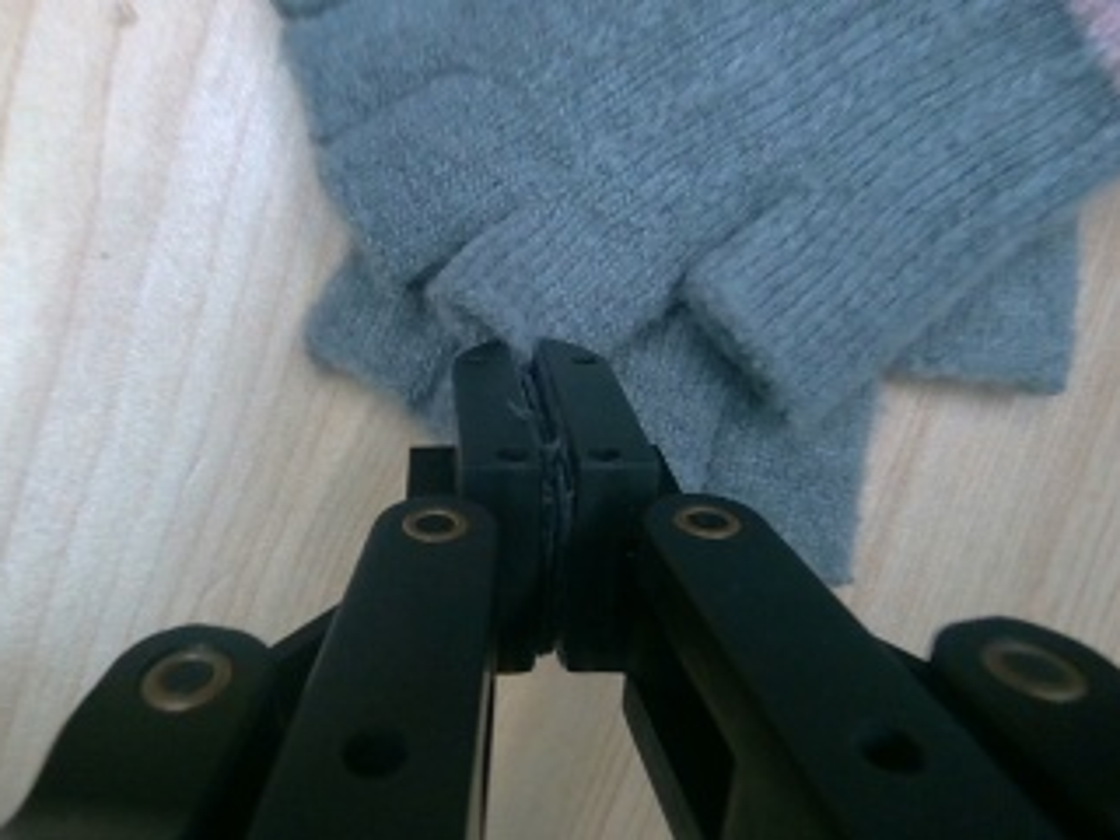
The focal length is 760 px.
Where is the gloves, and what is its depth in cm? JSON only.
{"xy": [708, 159], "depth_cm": 12.0}
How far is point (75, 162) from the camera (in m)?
0.126
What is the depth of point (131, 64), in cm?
12.7
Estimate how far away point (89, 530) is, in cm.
12.3
